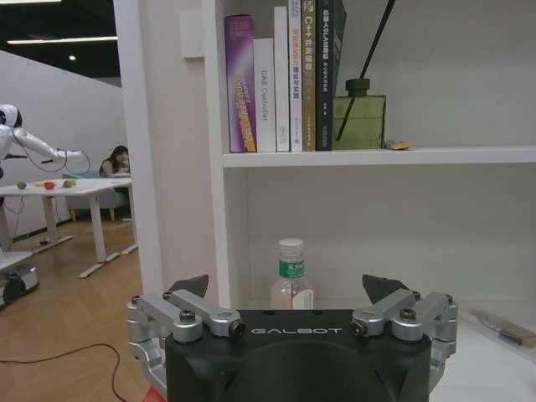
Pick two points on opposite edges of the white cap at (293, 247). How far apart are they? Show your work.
True span ~ 3.9 cm
Opposite edges: (279, 247), (303, 247)
Span in pixels = 303 - 279 = 24 px
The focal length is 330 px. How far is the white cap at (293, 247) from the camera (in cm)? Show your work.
Depth = focal length * true span / span in pixels = 330 * 3.9 / 24 = 53.6 cm
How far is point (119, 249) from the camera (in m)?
3.496
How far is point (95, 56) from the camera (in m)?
5.357
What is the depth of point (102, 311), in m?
2.224
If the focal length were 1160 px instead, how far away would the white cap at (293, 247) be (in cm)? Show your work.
Depth = focal length * true span / span in pixels = 1160 * 3.9 / 24 = 188.5 cm
